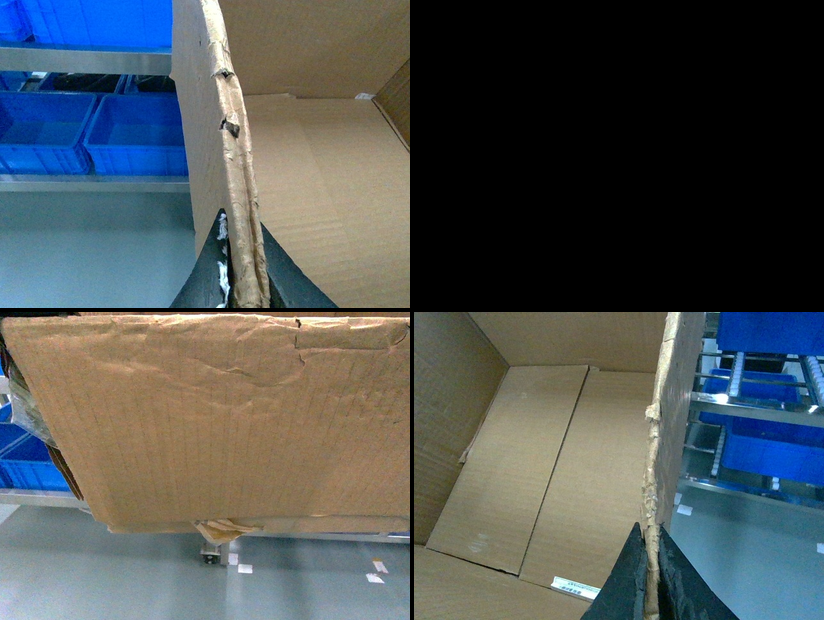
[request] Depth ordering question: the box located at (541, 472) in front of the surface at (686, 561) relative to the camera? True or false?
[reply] False
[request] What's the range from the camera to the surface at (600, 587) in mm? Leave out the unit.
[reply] 259
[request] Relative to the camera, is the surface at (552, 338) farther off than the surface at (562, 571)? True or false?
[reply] True
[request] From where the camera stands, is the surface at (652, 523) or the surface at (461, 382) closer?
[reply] surface at (652, 523)
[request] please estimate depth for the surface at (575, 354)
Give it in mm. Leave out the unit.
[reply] 358
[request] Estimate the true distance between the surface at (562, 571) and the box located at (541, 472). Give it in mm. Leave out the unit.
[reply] 123
